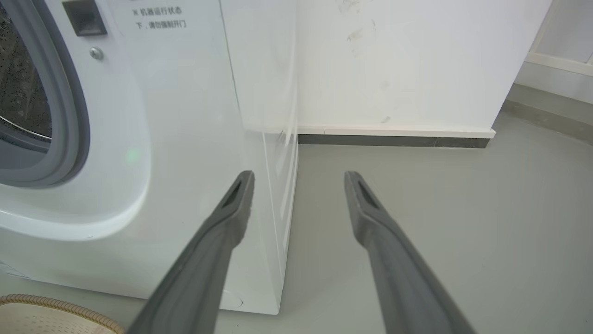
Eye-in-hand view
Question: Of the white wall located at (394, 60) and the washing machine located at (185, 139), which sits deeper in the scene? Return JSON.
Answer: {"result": "white wall"}

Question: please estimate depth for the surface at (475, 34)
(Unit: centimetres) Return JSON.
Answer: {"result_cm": 61.7}

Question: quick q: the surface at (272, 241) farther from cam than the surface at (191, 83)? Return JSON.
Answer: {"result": true}

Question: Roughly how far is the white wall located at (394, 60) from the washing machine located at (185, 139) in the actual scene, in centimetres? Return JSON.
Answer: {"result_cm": 69.3}

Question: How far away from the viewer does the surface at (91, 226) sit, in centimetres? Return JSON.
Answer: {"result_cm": 29.5}

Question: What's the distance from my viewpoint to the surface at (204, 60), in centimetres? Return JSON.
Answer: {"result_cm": 13.9}

